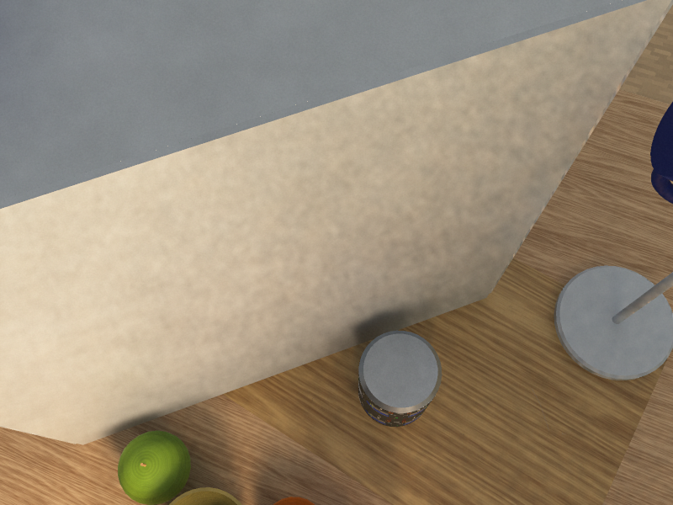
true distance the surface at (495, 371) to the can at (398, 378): 15.7 cm.
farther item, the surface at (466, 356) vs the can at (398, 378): The surface at (466, 356).
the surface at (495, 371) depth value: 68.5 cm.
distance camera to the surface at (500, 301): 71.2 cm.
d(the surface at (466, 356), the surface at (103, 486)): 39.3 cm.
